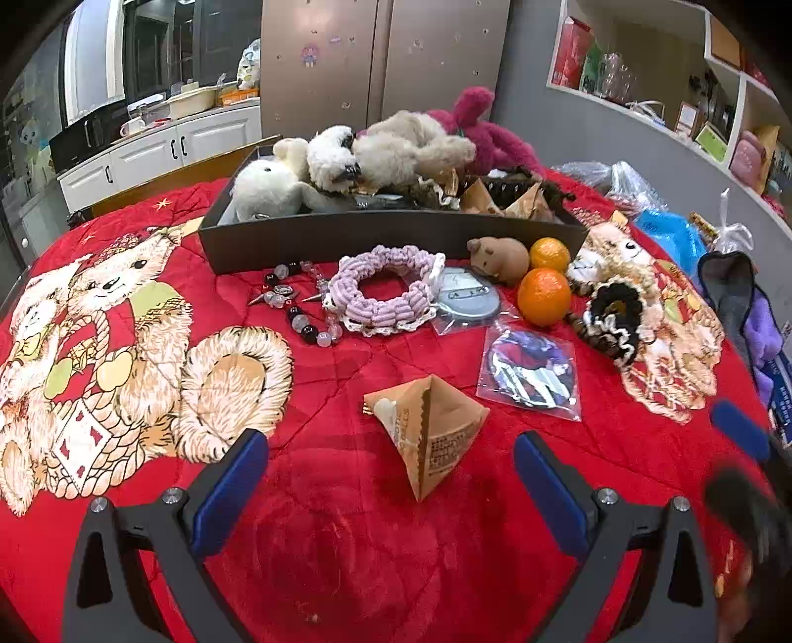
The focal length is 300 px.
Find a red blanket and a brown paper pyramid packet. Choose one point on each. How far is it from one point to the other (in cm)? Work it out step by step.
Red blanket: at (321, 544), depth ≈ 9.7 cm
Brown paper pyramid packet: at (427, 436), depth ≈ 10.0 cm
Offset in the image plane ≈ 6.1 cm
Depth offset = 10.0 - 9.7 = 0.3 cm
Straight-line distance = √(offset in the image plane² + depth offset²) = √(6.1² + 0.3²) = 6.1 cm
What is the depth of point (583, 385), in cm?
15.6
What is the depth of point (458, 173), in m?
0.222
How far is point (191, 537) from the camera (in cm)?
5.0
